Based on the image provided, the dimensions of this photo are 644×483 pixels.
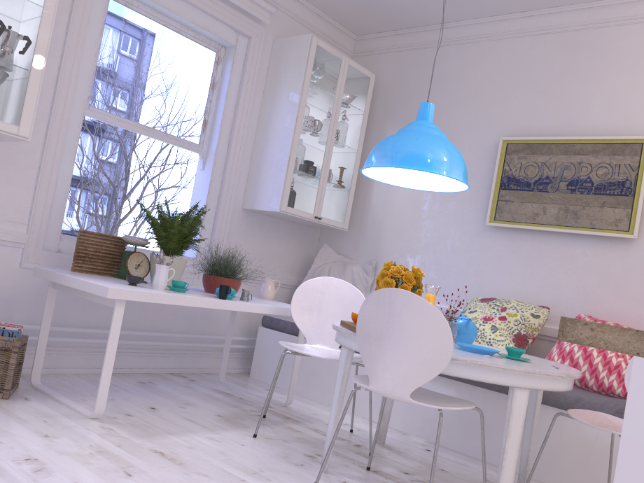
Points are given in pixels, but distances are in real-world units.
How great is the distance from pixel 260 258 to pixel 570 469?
267 centimetres

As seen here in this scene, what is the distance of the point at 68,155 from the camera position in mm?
3648

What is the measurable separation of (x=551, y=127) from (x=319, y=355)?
2.35 metres

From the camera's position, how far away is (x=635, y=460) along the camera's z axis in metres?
1.04

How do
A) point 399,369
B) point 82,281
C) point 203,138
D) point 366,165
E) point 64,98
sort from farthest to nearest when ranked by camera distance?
point 203,138 → point 64,98 → point 366,165 → point 82,281 → point 399,369

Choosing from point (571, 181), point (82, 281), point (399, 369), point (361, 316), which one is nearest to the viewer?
point (399, 369)

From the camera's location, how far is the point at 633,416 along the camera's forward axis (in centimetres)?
105

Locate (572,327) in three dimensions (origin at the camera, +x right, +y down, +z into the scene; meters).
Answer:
(0.46, 0.16, 1.14)

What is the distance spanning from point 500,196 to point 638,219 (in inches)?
35.4

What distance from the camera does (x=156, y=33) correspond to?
4141 mm

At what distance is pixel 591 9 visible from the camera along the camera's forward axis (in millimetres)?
4157

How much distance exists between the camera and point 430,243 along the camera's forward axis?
4.69 m

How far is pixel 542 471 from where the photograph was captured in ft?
10.5

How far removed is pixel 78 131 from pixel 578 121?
10.4ft

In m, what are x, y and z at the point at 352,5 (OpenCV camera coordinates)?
(0.23, -1.82, 4.80)

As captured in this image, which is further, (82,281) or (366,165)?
(366,165)

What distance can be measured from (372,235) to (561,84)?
69.6 inches

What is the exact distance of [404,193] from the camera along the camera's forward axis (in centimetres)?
491

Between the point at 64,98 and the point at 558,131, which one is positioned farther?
the point at 558,131

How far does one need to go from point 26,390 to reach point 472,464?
2.34 metres

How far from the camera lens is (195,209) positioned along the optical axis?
3.58 m

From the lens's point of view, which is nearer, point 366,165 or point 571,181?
point 366,165

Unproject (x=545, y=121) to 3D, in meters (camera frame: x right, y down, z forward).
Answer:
(1.53, -0.82, 4.27)
